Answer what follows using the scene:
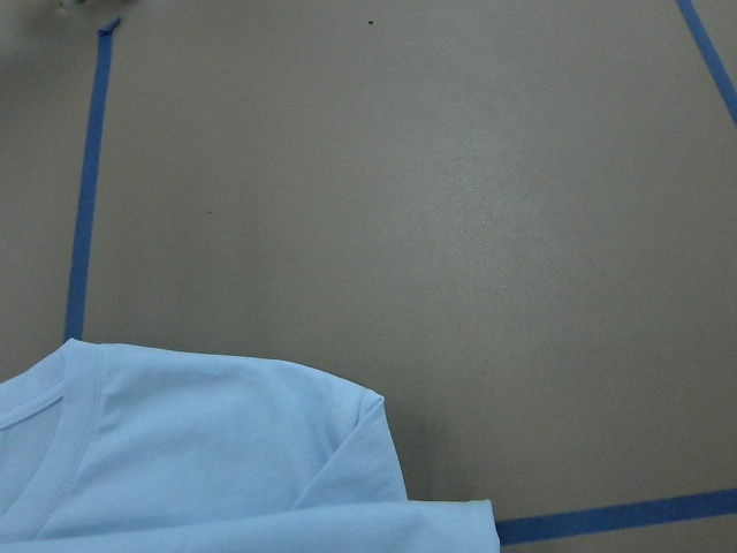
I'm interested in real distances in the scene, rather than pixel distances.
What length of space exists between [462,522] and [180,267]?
0.197 metres

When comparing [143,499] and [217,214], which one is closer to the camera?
[143,499]

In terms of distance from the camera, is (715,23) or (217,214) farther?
(715,23)

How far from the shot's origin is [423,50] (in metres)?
0.358

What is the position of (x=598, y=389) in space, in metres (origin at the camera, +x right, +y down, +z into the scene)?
(0.113, 0.057, 0.263)

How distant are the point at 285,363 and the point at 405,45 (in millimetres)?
229

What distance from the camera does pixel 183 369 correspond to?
0.275 metres

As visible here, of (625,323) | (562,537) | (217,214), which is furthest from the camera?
(217,214)

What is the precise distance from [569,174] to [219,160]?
8.32 inches

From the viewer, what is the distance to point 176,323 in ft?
0.943

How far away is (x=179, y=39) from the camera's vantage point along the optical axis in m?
0.372

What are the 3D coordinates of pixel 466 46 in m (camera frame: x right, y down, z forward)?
(0.065, -0.153, 0.358)

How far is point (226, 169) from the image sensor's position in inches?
12.84

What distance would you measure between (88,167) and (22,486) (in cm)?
18.5

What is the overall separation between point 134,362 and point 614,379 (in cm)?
24.5

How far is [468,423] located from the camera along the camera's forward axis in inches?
10.21

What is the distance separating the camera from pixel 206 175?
1.065 feet

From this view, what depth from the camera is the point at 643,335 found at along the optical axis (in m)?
0.273

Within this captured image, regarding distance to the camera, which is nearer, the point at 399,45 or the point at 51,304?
the point at 51,304

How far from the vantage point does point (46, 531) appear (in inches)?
9.69

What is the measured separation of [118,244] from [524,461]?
0.249 meters

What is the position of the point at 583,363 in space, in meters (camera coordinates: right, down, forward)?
(0.107, 0.045, 0.268)

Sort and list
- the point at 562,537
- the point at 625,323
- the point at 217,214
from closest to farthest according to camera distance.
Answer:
the point at 562,537 < the point at 625,323 < the point at 217,214
